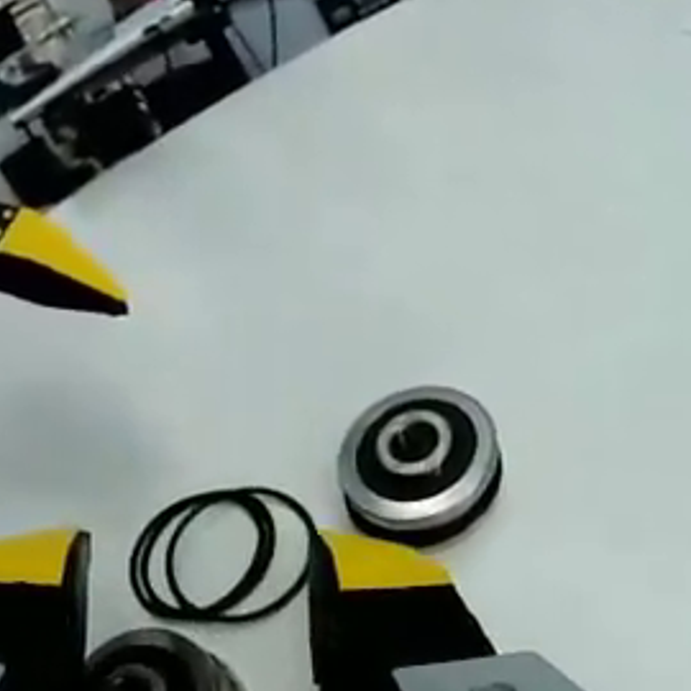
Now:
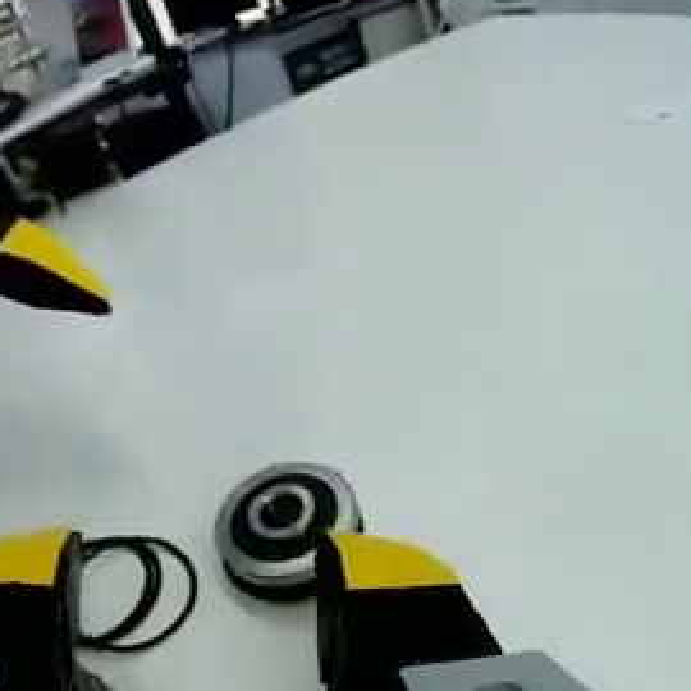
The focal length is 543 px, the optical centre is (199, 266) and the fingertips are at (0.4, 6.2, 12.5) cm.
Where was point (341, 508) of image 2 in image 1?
[480, 436]
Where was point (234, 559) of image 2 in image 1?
[363, 501]
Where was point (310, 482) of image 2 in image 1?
[444, 407]
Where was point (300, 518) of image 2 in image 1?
[437, 449]
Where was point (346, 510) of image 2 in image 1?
[486, 439]
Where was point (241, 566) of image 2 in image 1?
[372, 510]
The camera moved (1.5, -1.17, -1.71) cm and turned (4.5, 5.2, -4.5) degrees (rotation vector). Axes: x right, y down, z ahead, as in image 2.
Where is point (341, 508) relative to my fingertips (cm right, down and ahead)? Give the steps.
Same point in image 1: (480, 436)
Lens distortion: too large to triangulate
Estimated depth ≈ 13.4 cm
Right of the camera ≈ 3.9 cm
Down from the camera ≈ 6.6 cm
From the fingertips = (right, down, depth) − fingertips = (3.9, 6.6, 13.4) − (0.4, 6.2, 12.5) = (3.5, 0.4, 0.9) cm
Would closing now pinch that exact spot? maybe
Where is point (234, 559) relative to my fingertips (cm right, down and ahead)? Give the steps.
Same point in image 1: (363, 501)
Lens distortion: too large to triangulate
Estimated depth ≈ 13.3 cm
Right of the camera ≈ 0.9 cm
Down from the camera ≈ 8.0 cm
From the fingertips = (right, down, depth) − fingertips = (0.9, 8.0, 13.3) − (0.4, 6.2, 12.5) = (0.5, 1.8, 0.8) cm
Would closing now pinch that exact spot? no
